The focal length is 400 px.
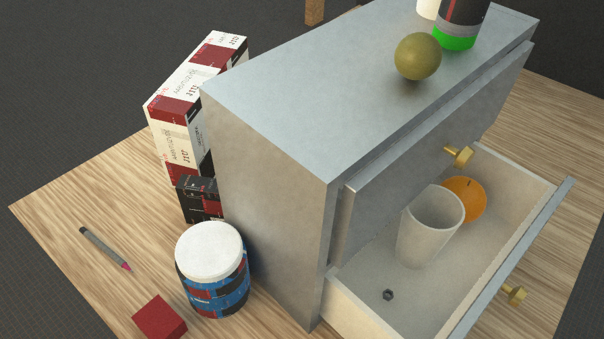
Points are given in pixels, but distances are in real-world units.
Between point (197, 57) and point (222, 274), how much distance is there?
1.141 ft

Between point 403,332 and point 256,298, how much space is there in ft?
0.64

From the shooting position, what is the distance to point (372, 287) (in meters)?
0.53

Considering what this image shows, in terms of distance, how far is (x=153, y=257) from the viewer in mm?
571

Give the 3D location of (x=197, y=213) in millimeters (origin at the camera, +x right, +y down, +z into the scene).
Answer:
(-155, 65, 586)

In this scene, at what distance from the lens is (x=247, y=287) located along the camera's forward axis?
0.51 m

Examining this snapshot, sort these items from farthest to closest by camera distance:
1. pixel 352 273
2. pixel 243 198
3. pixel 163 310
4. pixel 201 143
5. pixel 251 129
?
pixel 201 143 > pixel 352 273 > pixel 163 310 > pixel 243 198 > pixel 251 129

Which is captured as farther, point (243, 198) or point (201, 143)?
point (201, 143)

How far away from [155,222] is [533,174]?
55.5 centimetres

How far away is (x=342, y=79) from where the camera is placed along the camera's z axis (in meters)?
0.37

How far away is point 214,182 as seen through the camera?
1.822 ft

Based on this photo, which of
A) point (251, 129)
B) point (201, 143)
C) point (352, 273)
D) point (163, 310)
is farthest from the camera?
point (201, 143)

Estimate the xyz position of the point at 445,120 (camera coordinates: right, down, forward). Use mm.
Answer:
(135, -46, 371)

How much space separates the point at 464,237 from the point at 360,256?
0.16 m

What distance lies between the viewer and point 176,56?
2560mm

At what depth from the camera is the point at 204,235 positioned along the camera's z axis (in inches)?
18.43

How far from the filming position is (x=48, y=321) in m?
1.40

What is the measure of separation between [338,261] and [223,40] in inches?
17.11

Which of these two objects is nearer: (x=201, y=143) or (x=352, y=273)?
(x=352, y=273)

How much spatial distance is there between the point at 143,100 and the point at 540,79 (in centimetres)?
198.1

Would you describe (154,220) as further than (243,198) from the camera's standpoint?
Yes

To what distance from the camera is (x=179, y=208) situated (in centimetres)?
63.1

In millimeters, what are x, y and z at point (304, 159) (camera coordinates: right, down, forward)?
(2, -7, 301)
